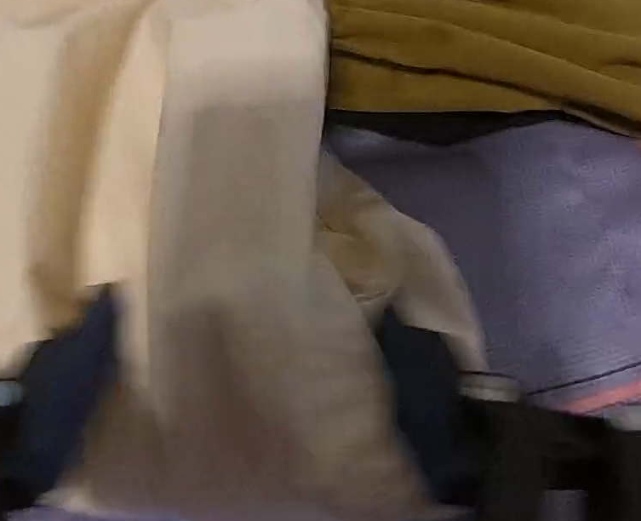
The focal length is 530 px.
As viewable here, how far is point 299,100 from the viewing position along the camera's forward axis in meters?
0.11

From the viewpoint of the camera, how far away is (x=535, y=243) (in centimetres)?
14.8

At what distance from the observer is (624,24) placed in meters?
0.14

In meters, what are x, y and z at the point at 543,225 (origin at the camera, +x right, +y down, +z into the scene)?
(0.068, -0.008, 0.151)

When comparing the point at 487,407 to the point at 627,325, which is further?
the point at 627,325

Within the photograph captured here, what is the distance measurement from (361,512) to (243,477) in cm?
2.5

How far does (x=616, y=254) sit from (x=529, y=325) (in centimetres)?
3.4

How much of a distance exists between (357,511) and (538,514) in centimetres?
4.9

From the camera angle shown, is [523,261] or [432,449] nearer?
[432,449]

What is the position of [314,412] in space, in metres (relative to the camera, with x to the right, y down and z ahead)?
(0.000, 0.029, 0.099)

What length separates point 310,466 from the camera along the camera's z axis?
97mm

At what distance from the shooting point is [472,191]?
165mm

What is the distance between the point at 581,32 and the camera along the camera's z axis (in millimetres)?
144

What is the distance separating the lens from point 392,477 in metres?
0.10

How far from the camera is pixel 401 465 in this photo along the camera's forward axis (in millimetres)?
97

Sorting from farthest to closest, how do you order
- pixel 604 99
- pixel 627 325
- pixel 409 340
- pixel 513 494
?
pixel 604 99
pixel 627 325
pixel 409 340
pixel 513 494

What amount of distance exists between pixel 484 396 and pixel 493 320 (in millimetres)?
60

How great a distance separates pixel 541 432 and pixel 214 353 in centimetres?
6.1

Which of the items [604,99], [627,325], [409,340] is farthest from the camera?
[604,99]

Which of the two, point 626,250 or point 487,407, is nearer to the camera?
point 487,407

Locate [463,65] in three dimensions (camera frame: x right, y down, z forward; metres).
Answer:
(0.048, -0.061, 0.159)

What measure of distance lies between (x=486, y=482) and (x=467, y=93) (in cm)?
13.1

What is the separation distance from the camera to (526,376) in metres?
0.13
